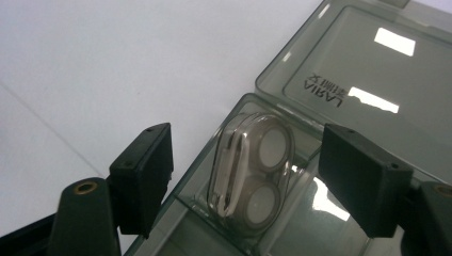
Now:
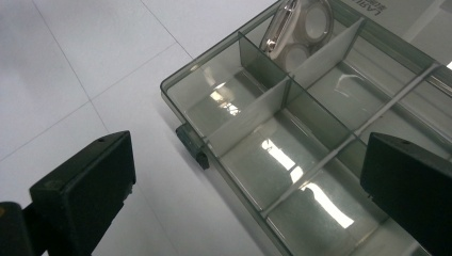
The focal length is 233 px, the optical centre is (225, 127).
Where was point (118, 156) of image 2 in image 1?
on the gripper
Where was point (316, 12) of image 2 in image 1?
[271, 135]
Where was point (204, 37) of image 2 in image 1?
hidden
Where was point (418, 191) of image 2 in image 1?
on the gripper
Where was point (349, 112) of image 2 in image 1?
[338, 237]
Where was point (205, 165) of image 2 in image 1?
out of view
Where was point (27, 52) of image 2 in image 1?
out of view
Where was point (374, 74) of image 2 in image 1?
hidden
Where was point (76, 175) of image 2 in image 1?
on the gripper
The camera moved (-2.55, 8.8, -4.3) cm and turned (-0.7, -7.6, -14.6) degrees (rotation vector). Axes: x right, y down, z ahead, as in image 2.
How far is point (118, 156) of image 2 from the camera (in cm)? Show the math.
Same point in image 1: it moves with the camera, so can't triangulate
Estimated depth ≈ 7.8 cm
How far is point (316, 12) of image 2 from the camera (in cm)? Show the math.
Same point in image 1: (271, 135)
Lens distortion: small
Corrected for the turn = (271, 135) rotated by (0.7, 7.6, 14.6) degrees = (300, 148)
Disparity in y = 148 - 12 = 136 px
Pixels from centre = 148 - 127 = 21 px
Depth = (focal length · move down - pixels from centre · move ahead) / disparity = (233 · 8.8 - 21 · (-4.3)) / 136 = (2050.4 - (-90.3)) / 136 = 2140.7 / 136 = 15.7 cm
